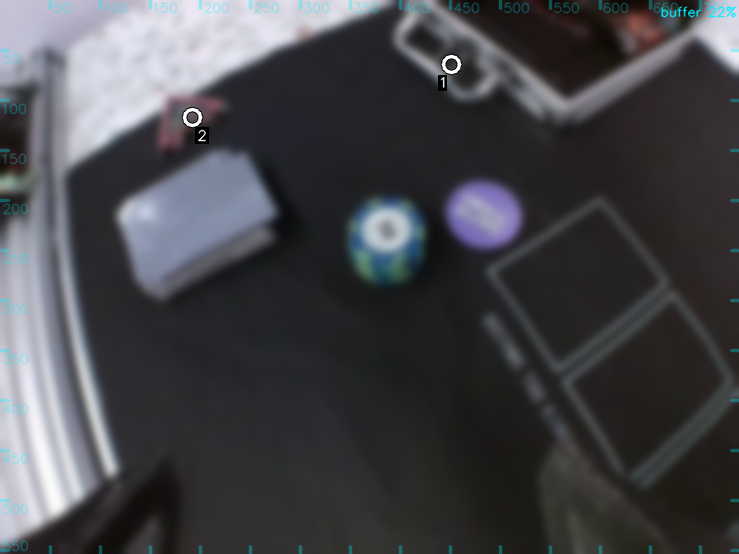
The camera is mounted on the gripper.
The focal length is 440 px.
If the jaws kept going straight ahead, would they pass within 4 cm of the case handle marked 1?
no
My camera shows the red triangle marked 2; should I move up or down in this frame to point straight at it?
up
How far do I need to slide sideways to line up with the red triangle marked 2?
left by 13.1 cm
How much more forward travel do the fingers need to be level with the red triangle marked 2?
roughly 27.7 cm
